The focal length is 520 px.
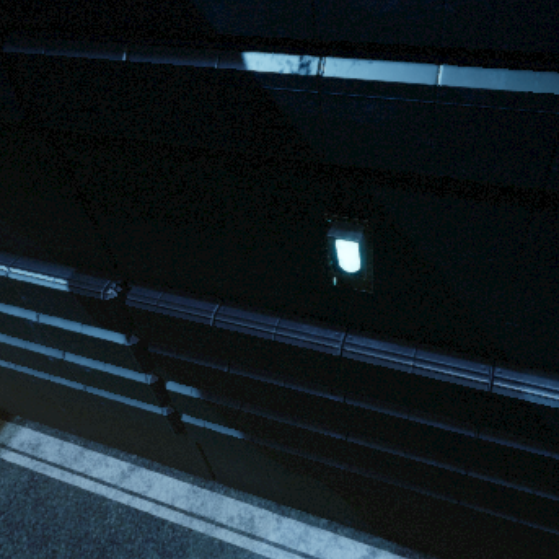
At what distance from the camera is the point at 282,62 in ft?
10.9

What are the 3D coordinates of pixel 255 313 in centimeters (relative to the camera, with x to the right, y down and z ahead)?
(-26, 36, 600)

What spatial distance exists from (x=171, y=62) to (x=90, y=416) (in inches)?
342

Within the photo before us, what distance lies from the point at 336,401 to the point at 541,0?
4.85m

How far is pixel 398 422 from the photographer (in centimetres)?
620

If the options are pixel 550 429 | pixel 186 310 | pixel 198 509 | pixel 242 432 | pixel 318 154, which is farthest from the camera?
pixel 198 509

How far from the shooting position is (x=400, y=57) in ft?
10.2

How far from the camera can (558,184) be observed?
3.22m

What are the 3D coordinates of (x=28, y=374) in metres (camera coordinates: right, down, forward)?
(-4.30, 1.56, 9.49)

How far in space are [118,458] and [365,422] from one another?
6.99 metres

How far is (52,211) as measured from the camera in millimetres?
5913

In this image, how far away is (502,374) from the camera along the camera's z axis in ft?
16.8

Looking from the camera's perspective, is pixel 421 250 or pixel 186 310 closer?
pixel 421 250

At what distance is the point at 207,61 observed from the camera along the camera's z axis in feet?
11.5

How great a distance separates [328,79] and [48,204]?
12.8 feet

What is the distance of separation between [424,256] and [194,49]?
8.13 feet

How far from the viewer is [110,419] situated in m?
10.4

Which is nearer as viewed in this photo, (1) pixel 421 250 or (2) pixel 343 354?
(1) pixel 421 250

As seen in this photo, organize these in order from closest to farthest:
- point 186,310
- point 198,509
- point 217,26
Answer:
point 217,26, point 186,310, point 198,509

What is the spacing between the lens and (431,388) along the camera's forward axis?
545 centimetres

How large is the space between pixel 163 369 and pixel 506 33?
6056 mm

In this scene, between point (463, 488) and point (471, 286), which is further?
point (463, 488)

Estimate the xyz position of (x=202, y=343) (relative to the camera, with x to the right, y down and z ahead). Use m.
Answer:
(-0.90, 0.73, 6.46)
